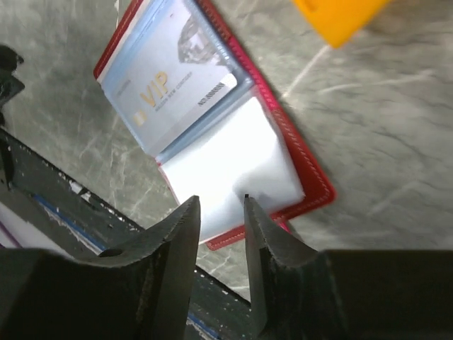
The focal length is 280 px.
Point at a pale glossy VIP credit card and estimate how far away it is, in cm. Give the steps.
Location: (177, 74)
Edges: (136, 43), (200, 117)
Apparent span = sqrt((200 - 136)**2 + (117 - 43)**2) = 98 px
Real span ~ 6.0 cm
Depth = focal length * real span / apparent span = 280 * 6.0 / 98 = 17.1 cm
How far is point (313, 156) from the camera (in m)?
0.15
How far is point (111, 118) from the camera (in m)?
0.22
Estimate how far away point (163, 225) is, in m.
0.10
